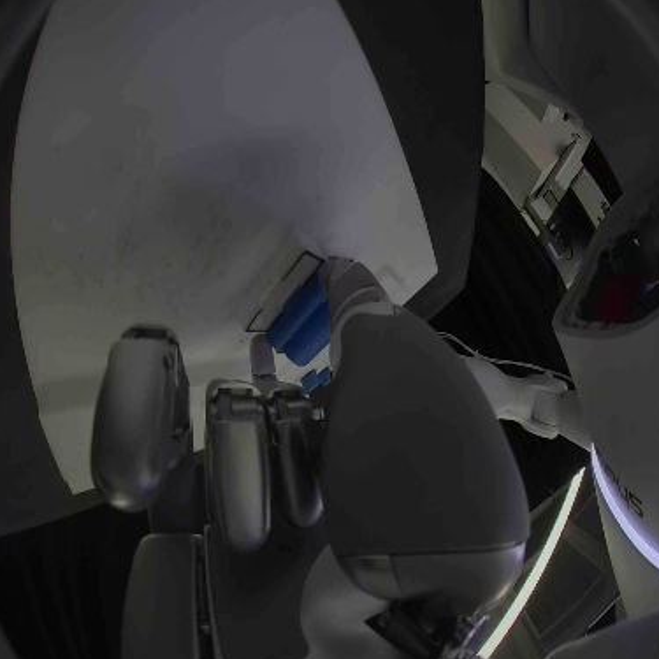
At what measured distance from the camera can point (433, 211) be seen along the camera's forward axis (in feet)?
0.619

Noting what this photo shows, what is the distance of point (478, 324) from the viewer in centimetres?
105.3

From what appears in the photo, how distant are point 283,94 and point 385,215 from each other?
0.105 m

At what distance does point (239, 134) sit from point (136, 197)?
0.135 feet

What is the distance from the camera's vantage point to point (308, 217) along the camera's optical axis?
0.123 meters

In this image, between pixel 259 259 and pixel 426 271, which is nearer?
pixel 259 259

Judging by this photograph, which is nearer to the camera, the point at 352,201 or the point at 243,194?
the point at 243,194

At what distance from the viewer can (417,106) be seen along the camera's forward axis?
0.100 m

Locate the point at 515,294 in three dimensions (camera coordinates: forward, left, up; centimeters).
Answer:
(100.5, -95.4, 16.5)

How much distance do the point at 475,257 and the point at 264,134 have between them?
4.232 ft

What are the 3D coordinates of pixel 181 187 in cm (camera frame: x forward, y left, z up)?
(7.3, 5.4, 4.3)

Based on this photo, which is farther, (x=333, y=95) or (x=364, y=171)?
(x=364, y=171)

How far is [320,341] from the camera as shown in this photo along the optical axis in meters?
0.167

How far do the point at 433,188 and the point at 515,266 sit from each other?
1.246 meters

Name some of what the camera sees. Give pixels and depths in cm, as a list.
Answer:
- block (304, 315): 15.0 cm

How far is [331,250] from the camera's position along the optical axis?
0.511ft

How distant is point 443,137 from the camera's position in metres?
0.127

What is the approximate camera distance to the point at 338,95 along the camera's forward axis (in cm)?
8.0
